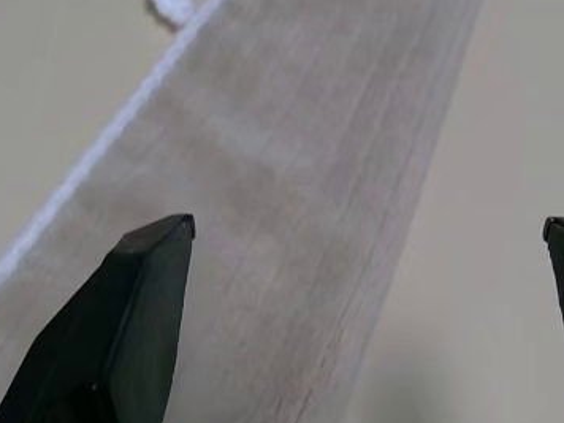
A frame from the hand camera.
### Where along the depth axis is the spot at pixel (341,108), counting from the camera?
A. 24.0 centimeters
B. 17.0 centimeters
A. 24.0 centimeters

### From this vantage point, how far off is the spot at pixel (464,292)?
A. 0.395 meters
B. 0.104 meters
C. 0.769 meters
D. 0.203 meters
D. 0.203 meters

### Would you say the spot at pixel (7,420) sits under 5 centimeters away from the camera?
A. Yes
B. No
B. No

